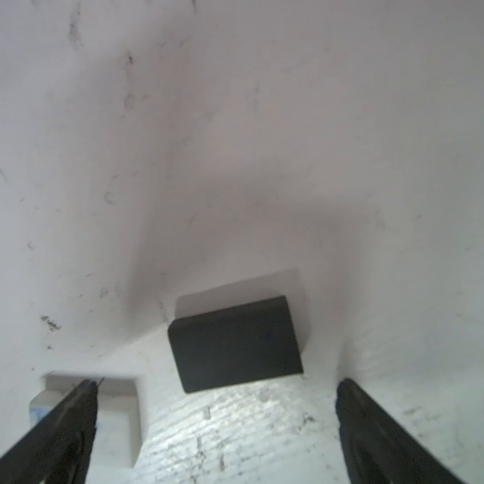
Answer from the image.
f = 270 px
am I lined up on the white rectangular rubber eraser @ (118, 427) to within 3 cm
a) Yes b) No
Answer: b
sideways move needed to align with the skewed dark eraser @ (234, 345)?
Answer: right 0.5 cm
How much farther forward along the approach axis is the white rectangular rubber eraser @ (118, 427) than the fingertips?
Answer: 0.7 cm
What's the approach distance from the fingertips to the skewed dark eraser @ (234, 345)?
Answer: 0.8 cm
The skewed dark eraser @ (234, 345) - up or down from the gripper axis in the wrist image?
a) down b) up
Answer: b
